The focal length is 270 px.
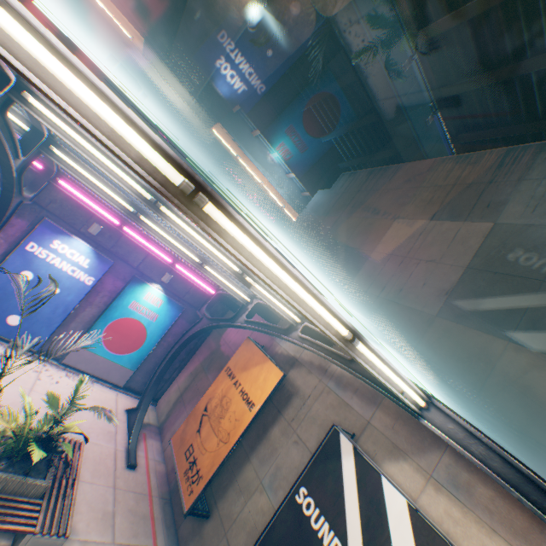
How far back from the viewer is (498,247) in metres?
6.71

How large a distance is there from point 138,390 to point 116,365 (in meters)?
1.73

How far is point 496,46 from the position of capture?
7102 millimetres

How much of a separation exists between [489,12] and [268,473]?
12.9 meters

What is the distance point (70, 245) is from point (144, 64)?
34.7 feet

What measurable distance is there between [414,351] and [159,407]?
37.8ft

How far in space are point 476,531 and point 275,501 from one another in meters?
4.20

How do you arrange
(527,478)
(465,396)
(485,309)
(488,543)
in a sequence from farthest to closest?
(485,309), (465,396), (488,543), (527,478)

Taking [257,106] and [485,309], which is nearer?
[485,309]

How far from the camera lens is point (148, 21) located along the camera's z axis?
1099 centimetres

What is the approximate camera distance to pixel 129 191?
4902mm

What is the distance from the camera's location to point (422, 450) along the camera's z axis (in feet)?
17.5

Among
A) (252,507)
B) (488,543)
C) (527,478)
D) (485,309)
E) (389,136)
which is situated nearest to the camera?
(527,478)

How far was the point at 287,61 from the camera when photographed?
1108 centimetres

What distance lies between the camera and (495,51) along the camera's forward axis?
7.19 m

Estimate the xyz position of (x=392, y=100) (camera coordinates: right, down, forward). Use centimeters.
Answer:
(477, -688, 1087)

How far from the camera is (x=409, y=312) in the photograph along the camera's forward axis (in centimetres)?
724

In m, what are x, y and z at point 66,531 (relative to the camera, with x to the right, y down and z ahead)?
(-4.21, 5.29, 5.57)

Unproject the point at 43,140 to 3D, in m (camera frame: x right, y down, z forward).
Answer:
(-5.16, -2.97, 6.12)

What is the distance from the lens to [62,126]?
4.29 m

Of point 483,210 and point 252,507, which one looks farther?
point 483,210

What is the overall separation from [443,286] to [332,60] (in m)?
9.18

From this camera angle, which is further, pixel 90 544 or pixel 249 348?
pixel 249 348
